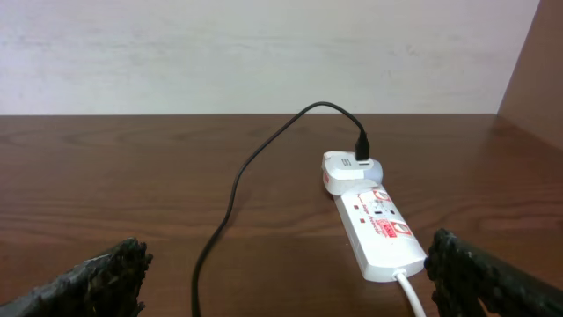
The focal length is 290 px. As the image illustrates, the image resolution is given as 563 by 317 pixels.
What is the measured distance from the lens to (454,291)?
0.083m

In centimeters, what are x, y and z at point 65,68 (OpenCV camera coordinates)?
(-41.1, -17.1, 54.4)

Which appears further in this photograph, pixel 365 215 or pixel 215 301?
pixel 365 215

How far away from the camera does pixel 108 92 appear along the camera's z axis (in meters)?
0.574

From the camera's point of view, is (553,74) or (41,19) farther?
(553,74)

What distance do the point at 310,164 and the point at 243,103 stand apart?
23.8cm

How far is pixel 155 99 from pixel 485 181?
60.7 cm

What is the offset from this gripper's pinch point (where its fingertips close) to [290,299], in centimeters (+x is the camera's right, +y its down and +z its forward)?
(1.1, 9.2, 15.8)

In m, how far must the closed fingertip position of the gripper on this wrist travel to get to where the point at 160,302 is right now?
0.207

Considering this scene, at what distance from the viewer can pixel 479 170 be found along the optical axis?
446mm

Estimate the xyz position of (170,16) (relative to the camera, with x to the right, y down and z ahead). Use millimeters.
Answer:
(-197, -256, 515)

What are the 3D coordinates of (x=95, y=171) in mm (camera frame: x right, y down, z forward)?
(-273, 21, 421)

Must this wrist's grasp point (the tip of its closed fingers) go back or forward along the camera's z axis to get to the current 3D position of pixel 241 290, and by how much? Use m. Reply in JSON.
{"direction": "forward", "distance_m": 0.166}

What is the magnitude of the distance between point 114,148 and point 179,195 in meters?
0.191

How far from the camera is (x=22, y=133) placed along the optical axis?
20.44 inches

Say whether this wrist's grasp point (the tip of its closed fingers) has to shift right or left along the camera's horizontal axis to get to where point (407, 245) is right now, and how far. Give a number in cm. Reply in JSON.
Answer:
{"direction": "right", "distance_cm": 12.7}

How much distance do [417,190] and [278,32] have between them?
0.376m

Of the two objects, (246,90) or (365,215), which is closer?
(365,215)

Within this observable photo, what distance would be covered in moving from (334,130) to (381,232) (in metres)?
0.293

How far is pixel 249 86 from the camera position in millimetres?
593

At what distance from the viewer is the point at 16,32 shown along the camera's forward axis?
507 mm

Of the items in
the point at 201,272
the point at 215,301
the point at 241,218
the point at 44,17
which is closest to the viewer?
the point at 215,301

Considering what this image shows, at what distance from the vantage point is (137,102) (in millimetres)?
590

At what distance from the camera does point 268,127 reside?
0.566m

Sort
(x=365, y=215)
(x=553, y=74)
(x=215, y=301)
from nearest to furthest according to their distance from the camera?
(x=215, y=301), (x=365, y=215), (x=553, y=74)

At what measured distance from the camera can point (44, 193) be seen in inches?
14.77

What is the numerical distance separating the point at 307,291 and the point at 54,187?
1.189ft
